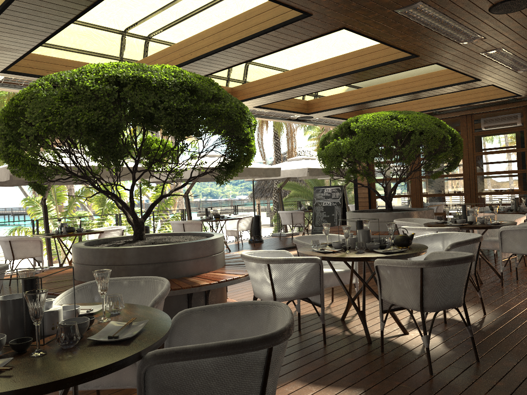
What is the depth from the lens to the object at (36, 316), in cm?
165.8
